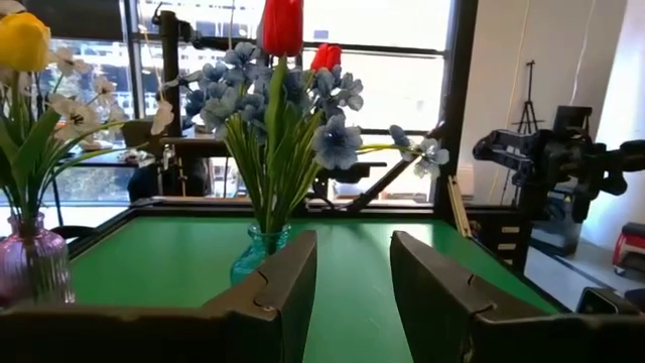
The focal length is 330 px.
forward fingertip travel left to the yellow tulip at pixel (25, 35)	19.4 cm
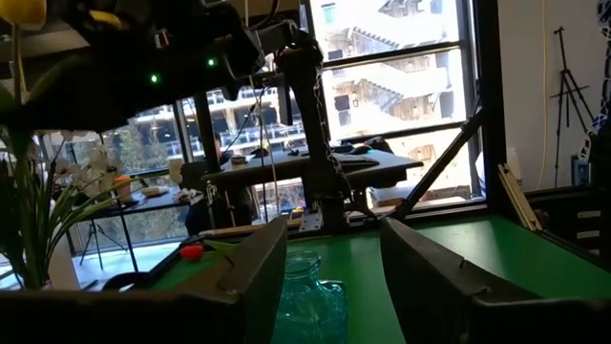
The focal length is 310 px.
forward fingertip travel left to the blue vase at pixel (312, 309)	12.1 cm
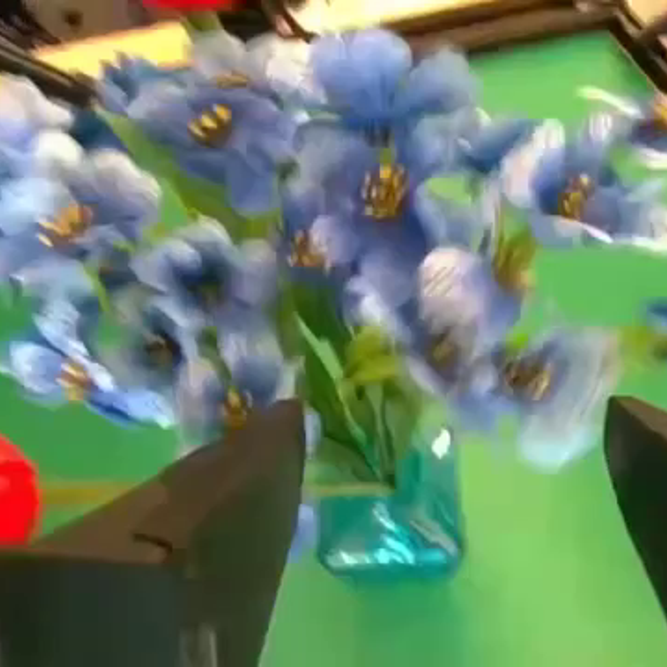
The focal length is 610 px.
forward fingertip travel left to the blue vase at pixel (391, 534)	12.7 cm
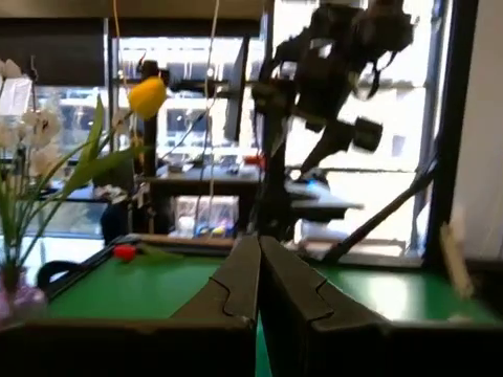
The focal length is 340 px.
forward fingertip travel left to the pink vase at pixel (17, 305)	19.1 cm
